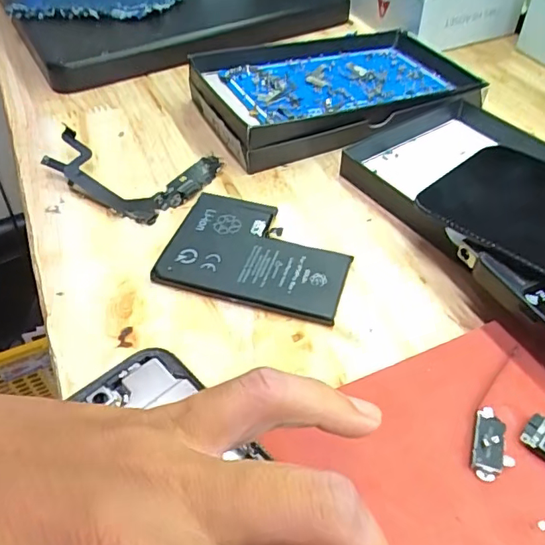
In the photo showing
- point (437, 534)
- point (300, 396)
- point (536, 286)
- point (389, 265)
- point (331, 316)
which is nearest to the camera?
point (300, 396)

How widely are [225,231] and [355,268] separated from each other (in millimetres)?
69

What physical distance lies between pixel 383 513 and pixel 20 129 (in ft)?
1.032

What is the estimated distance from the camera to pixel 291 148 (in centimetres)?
30.4

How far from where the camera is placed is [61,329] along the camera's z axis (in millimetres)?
237

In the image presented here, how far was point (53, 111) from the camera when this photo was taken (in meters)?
0.365

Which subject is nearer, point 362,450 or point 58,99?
point 362,450

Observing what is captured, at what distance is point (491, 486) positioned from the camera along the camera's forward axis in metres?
0.180

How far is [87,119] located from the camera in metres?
0.354

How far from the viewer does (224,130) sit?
12.51 inches

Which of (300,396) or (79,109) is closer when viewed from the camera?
(300,396)

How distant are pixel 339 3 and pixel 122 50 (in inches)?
7.01

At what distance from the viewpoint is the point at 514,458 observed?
184mm

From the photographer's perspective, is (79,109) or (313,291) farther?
(79,109)

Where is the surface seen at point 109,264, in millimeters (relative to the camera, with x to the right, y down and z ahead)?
(-81, -4, 261)

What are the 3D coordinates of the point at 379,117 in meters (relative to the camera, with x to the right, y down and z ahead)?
(0.064, -0.093, 0.314)

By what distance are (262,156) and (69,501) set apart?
0.229 m

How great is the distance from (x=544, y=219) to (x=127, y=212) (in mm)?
205

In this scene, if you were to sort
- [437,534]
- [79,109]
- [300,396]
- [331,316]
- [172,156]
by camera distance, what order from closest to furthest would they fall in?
[300,396] < [437,534] < [331,316] < [172,156] < [79,109]

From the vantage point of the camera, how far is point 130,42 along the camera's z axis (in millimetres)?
374

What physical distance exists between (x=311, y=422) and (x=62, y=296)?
15.2cm

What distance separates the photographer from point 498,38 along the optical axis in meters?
0.405

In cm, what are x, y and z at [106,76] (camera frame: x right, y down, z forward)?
(-11.7, -13.8, 37.1)
